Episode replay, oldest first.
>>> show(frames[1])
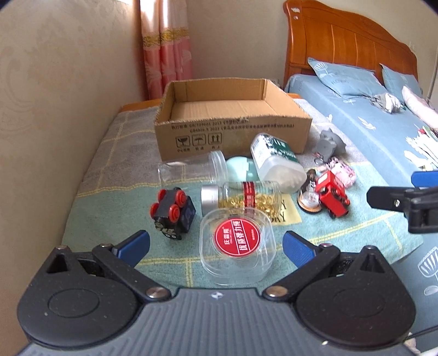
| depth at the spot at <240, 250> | 182 millimetres. |
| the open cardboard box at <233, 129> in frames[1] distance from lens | 297 millimetres. |
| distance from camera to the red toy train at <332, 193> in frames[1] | 230 millimetres. |
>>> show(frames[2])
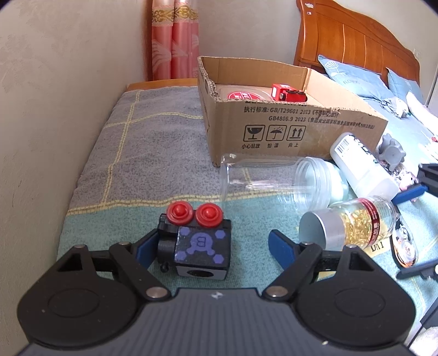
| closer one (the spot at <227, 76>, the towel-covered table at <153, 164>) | The towel-covered table at <153, 164>. |
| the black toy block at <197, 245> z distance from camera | 125 millimetres. |
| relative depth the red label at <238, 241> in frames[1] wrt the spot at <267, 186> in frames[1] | -45 millimetres. |
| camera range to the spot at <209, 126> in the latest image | 200 millimetres. |
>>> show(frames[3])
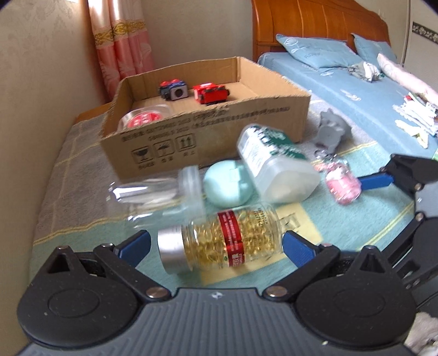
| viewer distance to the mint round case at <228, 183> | 204 millimetres. |
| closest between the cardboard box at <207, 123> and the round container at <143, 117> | The cardboard box. |
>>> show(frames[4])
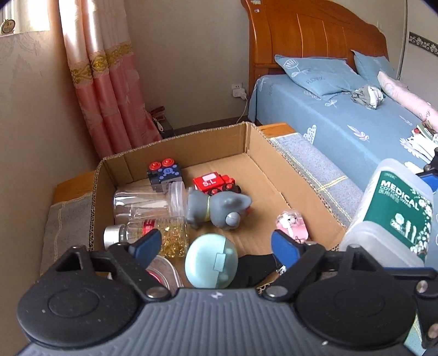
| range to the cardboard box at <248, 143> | 350 millimetres. |
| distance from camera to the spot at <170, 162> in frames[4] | 311 millimetres. |
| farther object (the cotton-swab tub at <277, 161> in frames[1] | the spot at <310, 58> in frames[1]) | The spot at <310, 58> in frames[1]. |
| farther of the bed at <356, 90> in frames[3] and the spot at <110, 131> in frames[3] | The bed at <356, 90> in frames[3]. |
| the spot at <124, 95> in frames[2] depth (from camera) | 354 millimetres. |
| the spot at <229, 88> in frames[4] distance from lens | 1319 millimetres. |
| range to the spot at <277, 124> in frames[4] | 467 millimetres. |
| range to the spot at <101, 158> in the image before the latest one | 272 millimetres. |
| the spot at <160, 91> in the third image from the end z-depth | 358 millimetres. |
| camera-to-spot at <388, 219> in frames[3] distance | 180 millimetres. |
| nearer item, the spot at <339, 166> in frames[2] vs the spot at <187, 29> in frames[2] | The spot at <339, 166> in frames[2]. |
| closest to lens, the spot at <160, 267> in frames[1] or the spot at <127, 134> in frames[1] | The spot at <160, 267> in frames[1]. |
